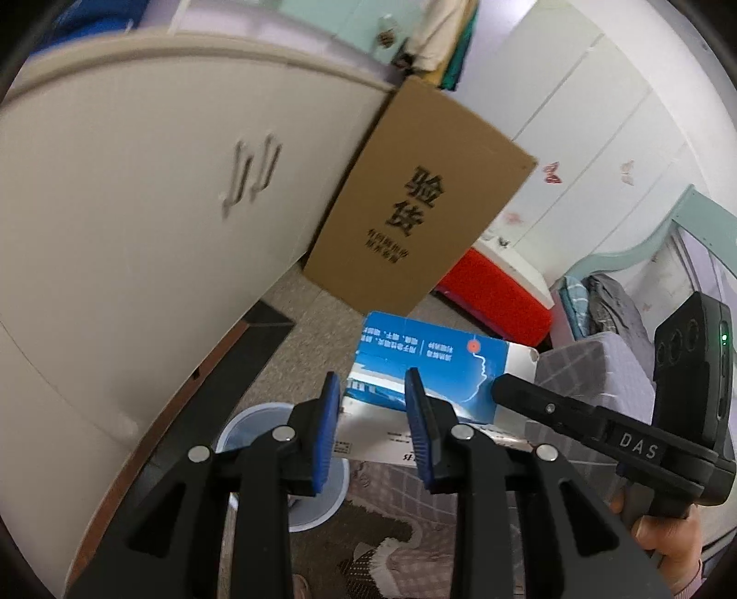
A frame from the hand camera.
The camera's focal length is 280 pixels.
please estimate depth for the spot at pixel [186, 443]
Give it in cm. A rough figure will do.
56 cm
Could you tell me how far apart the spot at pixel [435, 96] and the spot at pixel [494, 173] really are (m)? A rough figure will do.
0.27 m
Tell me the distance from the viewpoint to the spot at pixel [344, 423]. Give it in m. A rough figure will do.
0.14 m
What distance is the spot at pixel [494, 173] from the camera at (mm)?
678 mm
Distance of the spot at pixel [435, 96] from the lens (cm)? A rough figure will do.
59 cm
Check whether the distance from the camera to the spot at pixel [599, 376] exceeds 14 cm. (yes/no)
Yes
